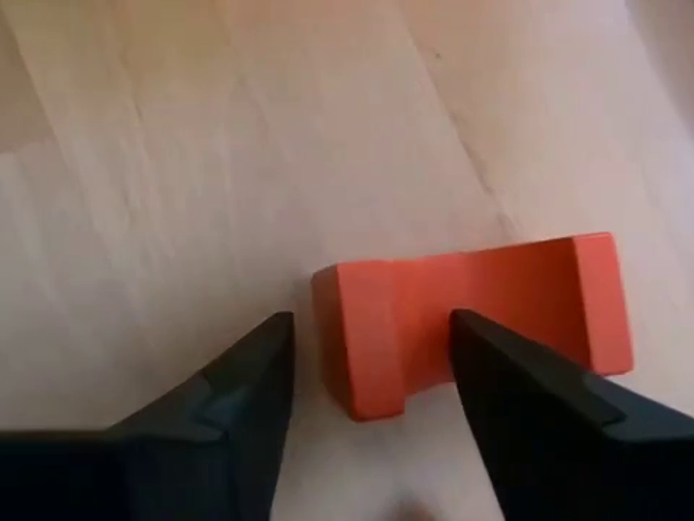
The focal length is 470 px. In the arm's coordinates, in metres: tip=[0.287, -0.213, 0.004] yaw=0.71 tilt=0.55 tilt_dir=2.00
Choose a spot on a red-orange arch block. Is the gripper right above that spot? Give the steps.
Red-orange arch block: at (496, 313)
Where the gripper would land: (369, 341)
Gap right in the picture ≈ 0.028 m
Gap up in the picture ≈ 0.006 m
Picture right, in the arm's axes = (cos(yaw), sin(yaw)) = (cos(0.71), sin(0.71)) = (0.758, 0.652)
Picture up, in the arm's axes = (-sin(yaw), cos(yaw)) = (-0.652, 0.758)
Move = gap right · picture right + gap up · picture up = 0.028 · (0.758, 0.652) + 0.006 · (-0.652, 0.758) = (0.017, 0.023) m
Goal = tip + move = (0.287, -0.213) + (0.017, 0.023) = (0.304, -0.190) m
Length of the move = √(0.017² + 0.023²) = 0.029 m
Lined up (within 0.02 m)? 0.029 ≥ 0.02, so no
